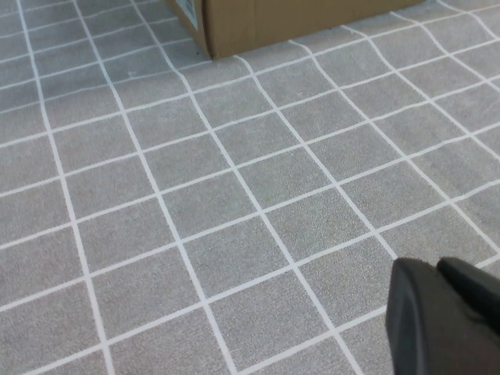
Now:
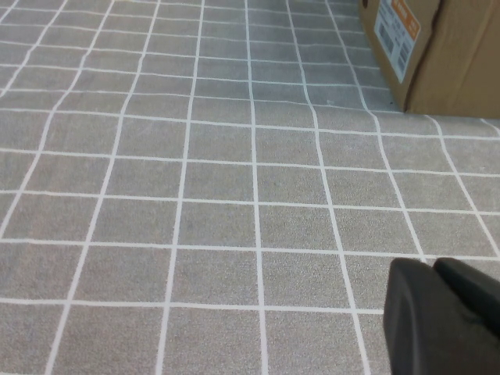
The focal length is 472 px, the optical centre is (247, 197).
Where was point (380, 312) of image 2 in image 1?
[232, 291]
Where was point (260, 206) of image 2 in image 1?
[79, 224]
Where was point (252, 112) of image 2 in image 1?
[44, 115]
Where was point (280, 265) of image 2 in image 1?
[116, 284]
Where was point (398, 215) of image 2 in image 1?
[228, 176]
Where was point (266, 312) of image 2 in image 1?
[110, 347]
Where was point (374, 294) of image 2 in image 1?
[222, 274]
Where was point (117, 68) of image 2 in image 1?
out of view
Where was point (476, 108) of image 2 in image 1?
[279, 31]
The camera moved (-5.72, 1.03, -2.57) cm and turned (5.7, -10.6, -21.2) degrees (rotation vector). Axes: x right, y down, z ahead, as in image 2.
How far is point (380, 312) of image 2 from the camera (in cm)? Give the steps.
Match in image 1: (232, 291)
Lens distortion: small
Without the rotation = (232, 291) rotated by (-5.7, 10.6, 21.2) degrees = (276, 345)
Shift in x = 276 - 380 = -104 px
Pixels from centre = 276 - 247 = 29 px
Depth = (focal length * move right - pixels from centre * move ahead) / shift = (472 * (-5.72) - 29 * (-2.57)) / (-104) = (-2699.84 - (-74.53)) / (-104) = -2625.31 / (-104) = 25.2 cm
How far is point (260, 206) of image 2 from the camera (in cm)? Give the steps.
Match in image 1: (79, 224)
Lens distortion: small
Without the rotation = (79, 224) rotated by (-5.7, 10.6, 21.2) degrees = (163, 224)
Shift in x = 163 - 260 = -97 px
Pixels from centre = 163 - 247 = -84 px
Depth = (focal length * move right - pixels from centre * move ahead) / shift = (472 * (-5.72) - (-84) * (-2.57)) / (-97) = (-2699.84 - 215.88) / (-97) = -2915.72 / (-97) = 30.1 cm
